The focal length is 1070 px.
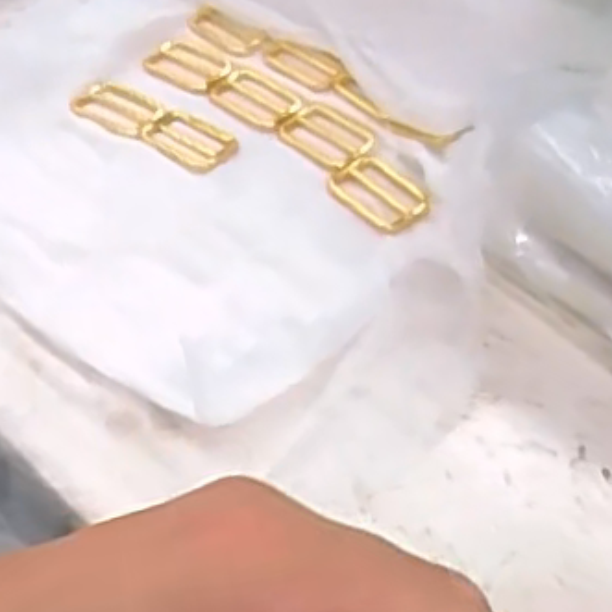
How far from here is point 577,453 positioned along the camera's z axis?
411 mm

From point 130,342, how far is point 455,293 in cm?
13.4

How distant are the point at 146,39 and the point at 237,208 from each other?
0.450 feet

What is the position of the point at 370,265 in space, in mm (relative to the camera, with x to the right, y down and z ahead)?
(27, -17, 451)

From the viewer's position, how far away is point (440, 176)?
48.4 cm

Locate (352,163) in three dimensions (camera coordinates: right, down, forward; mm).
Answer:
(22, -68, 509)

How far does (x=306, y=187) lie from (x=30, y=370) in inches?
6.07

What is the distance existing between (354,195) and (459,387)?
0.386 ft

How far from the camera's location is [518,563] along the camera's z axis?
15.07 inches

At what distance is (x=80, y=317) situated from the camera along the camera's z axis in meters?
0.437

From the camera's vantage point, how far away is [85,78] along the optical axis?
0.541 meters

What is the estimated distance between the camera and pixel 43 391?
423 mm

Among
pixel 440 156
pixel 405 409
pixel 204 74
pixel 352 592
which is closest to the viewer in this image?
pixel 352 592

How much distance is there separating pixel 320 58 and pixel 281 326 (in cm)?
20.0

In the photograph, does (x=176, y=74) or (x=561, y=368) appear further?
(x=176, y=74)

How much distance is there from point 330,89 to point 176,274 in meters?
0.147

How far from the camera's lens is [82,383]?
1.381 feet

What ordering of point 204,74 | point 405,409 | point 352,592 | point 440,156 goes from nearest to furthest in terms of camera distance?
point 352,592
point 405,409
point 440,156
point 204,74

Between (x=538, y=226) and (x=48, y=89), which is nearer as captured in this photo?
(x=538, y=226)

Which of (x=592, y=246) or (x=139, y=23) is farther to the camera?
(x=139, y=23)

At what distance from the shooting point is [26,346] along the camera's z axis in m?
0.434

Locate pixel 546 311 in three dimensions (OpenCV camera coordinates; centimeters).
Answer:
(9.9, 0.2, 45.4)

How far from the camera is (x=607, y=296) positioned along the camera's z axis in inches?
16.80
